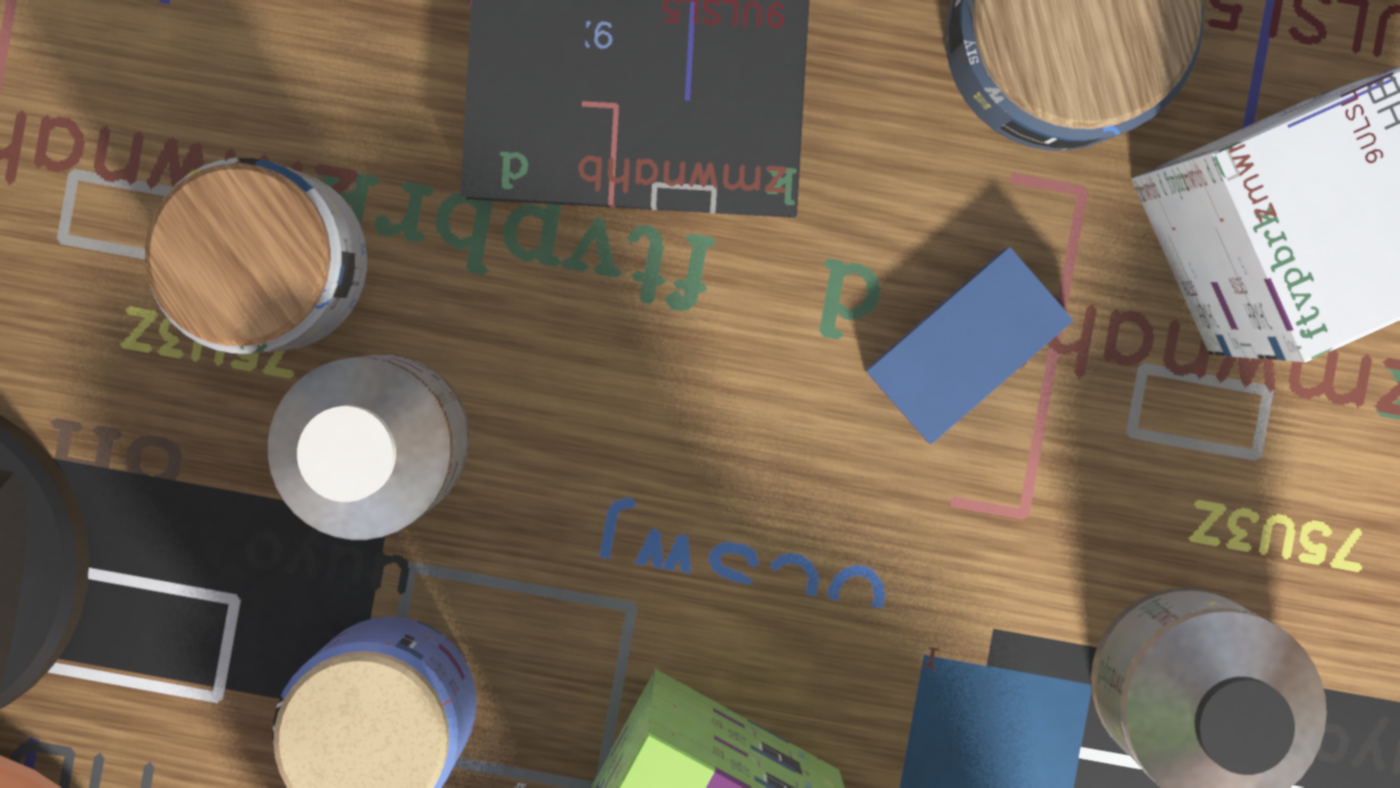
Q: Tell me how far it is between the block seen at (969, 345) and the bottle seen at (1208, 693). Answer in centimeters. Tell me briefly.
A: Somewhere around 17.6 centimeters.
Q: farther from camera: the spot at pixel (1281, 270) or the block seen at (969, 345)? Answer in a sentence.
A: The block seen at (969, 345) lies farther out.
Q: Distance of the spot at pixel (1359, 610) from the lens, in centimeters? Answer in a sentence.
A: I'd say 129.5 centimeters.
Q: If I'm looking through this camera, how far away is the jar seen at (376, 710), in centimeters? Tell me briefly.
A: Approximately 117.0 centimeters.
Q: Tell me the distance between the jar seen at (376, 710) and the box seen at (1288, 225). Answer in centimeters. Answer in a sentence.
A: I'd say 33.0 centimeters.
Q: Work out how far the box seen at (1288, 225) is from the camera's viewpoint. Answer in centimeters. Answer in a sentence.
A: Its depth is about 108.7 centimeters.
